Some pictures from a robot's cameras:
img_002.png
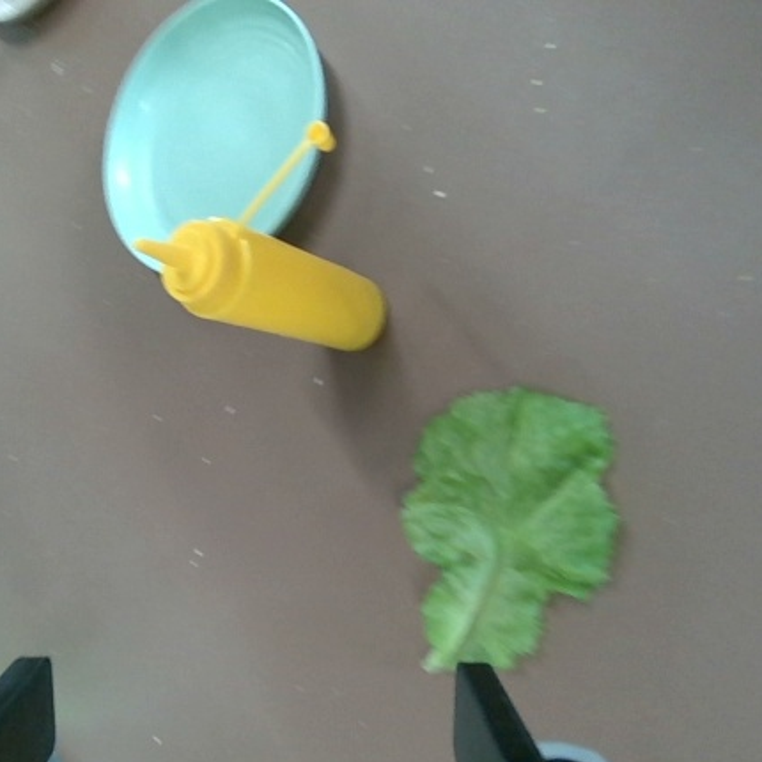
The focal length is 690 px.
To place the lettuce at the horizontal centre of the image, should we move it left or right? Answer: Left.
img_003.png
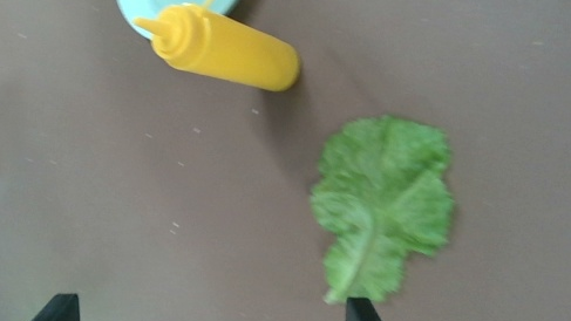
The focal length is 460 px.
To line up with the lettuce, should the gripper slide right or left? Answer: Right.
